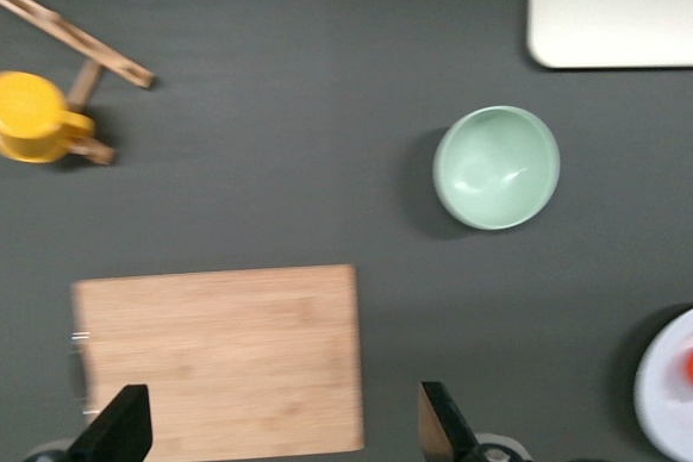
Query: How far forward of the tool tip is the wooden cutting board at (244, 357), along the tool axis?
Result: roughly 39.6 cm
Query: How far forward of the tool tip is the yellow cup, along the tool axis?
Result: roughly 29.2 cm
Query: Where's the wooden cutting board relative to the claw, left or right?
Result: left
Query: Say whether the arm needs to shift left or right to align with the yellow cup.
Result: left
